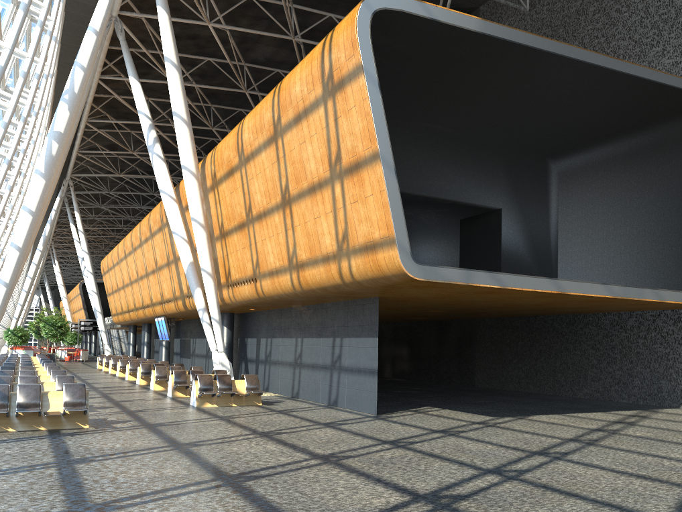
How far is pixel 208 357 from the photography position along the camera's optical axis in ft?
93.2

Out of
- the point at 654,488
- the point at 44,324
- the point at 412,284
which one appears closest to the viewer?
the point at 654,488

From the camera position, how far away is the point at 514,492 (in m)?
6.95

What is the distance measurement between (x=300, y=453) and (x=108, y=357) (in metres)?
28.6

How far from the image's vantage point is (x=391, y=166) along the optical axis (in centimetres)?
1138

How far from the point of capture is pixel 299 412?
15.1 metres

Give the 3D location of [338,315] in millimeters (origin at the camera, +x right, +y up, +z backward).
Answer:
(-77, -1707, -17023)

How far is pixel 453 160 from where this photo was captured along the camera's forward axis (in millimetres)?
19799

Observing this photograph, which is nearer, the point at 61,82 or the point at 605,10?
the point at 605,10

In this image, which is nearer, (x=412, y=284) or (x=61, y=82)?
(x=412, y=284)

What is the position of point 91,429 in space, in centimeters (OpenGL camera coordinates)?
(-493, -341, -1139)

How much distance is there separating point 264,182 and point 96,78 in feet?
59.9

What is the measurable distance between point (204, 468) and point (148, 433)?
3.49 meters

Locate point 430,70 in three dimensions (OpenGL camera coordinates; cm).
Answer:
(212, 436, -1453)

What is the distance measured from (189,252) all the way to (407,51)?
40.2 feet

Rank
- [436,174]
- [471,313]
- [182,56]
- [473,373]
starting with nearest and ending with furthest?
[436,174] → [471,313] → [473,373] → [182,56]

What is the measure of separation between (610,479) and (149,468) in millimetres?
6351

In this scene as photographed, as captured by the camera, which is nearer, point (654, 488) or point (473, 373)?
point (654, 488)

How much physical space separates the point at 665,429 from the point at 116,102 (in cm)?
3657

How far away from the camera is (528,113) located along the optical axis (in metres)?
17.5

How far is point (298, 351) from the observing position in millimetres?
19270

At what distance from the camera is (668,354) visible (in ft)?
62.5

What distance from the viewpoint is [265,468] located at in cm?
808
